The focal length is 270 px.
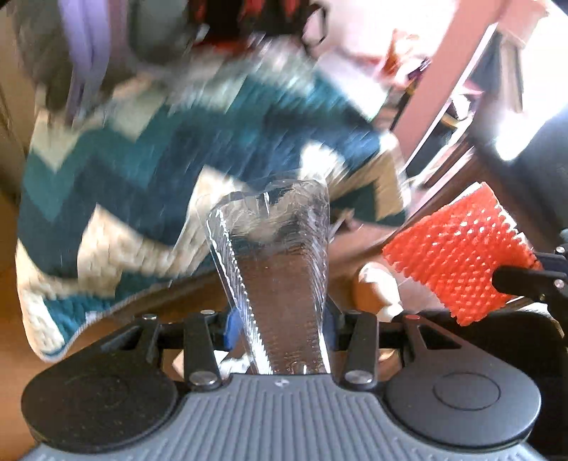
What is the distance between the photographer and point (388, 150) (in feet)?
1.295

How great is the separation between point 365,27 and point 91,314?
1095 millimetres

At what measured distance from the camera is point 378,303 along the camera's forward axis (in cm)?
61.3

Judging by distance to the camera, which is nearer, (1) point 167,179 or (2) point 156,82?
(1) point 167,179

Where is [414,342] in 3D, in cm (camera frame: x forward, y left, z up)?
(7.0, -4.1, -3.3)

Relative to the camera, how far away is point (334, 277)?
67.8cm

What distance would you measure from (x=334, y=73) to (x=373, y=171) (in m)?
0.388

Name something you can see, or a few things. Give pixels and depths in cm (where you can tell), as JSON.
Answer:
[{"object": "teal zigzag blanket", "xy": [149, 170], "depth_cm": 30.4}, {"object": "clear ribbed plastic tray", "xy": [280, 269]}, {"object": "grey ribbed housing", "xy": [280, 382], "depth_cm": 5.6}]

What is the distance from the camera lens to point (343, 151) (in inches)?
14.16

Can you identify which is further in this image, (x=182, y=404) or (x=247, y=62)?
(x=247, y=62)

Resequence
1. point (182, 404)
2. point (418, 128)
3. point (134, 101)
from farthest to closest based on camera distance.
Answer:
point (418, 128)
point (134, 101)
point (182, 404)

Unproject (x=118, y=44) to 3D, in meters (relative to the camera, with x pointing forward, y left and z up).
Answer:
(0.264, 0.245, 0.288)

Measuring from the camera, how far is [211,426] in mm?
40

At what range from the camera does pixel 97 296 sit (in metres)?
0.333

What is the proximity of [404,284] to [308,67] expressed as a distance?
0.603 m

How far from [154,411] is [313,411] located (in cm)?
3.3

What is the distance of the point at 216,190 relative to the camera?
301 millimetres

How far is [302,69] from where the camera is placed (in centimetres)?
45.5
